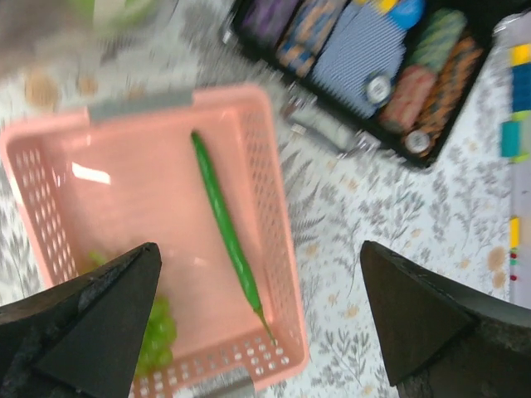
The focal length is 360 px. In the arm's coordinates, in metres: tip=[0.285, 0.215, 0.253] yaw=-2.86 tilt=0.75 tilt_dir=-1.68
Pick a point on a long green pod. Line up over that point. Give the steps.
Long green pod: pixel (222, 217)
Where the gripper would land: (184, 177)
Offset right in the picture ~ 0.037 m
Offset up in the picture ~ -0.043 m
Picture right, in the arm's axes = (cos(yaw), sin(yaw)) = (cos(-2.86), sin(-2.86)) = (-0.961, -0.278)
Picture up, in the arm's axes = (-sin(yaw), cos(yaw)) = (0.278, -0.961)
Move = offset right * picture right + offset up * picture up = 0.037 * (-0.961, -0.278) + (-0.043) * (0.278, -0.961) = (-0.048, 0.031) m
Goal = tip + move = (0.285, 0.215) + (-0.048, 0.031) = (0.237, 0.246) m
Distance to move = sqrt((-0.048)**2 + 0.031**2) = 0.057 m
Already lined up (within 0.02 m)? 0.057 >= 0.02, so no
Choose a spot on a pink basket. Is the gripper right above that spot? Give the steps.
Pink basket: pixel (100, 162)
Where the gripper would land: (184, 177)
Offset right in the picture ~ -0.081 m
Offset up in the picture ~ 0.020 m
Picture right, in the arm's axes = (cos(yaw), sin(yaw)) = (cos(-2.86), sin(-2.86)) = (-0.961, -0.278)
Picture up, in the arm's axes = (-sin(yaw), cos(yaw)) = (0.278, -0.961)
Move = offset right * picture right + offset up * picture up = -0.081 * (-0.961, -0.278) + 0.020 * (0.278, -0.961) = (0.083, 0.003) m
Goal = tip + move = (0.285, 0.215) + (0.083, 0.003) = (0.368, 0.218) m
Distance to move = sqrt(0.083**2 + 0.003**2) = 0.083 m
Lined up (within 0.02 m)? 0.083 >= 0.02, so no
